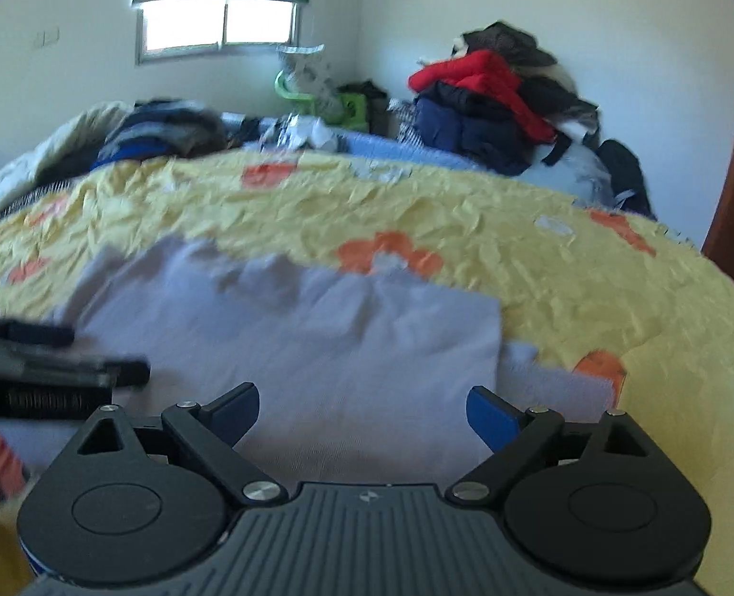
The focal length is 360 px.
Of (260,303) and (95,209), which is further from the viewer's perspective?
(95,209)

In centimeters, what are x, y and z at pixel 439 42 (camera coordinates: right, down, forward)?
(47.5, -168.7, 186.7)

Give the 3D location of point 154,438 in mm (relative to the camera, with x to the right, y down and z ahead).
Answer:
(-55, 36, 75)

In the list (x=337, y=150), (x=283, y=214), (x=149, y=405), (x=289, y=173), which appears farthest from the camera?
(x=337, y=150)

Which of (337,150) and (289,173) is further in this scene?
(337,150)

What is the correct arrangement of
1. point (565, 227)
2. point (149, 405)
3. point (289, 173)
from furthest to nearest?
point (289, 173) > point (565, 227) > point (149, 405)

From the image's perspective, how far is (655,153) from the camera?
49.64 inches

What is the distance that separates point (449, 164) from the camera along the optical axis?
0.636 metres

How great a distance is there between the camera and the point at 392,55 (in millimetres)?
2153

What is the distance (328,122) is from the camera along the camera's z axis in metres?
1.960

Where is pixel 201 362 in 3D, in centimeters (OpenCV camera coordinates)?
(-10.3, 4.0, 20.2)

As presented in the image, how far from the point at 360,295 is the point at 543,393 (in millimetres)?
149

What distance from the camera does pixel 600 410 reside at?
179 mm

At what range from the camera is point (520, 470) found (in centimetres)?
6.2

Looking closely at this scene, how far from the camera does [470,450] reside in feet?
0.510

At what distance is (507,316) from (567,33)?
80.45 inches

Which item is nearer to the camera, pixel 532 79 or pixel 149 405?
pixel 149 405

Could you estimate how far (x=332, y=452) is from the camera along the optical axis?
0.156m

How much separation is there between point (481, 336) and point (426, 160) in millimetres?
534

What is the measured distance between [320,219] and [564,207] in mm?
400

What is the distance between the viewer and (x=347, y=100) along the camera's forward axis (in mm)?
2116

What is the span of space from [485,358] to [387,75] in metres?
2.656

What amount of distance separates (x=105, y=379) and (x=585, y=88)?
2.145 m
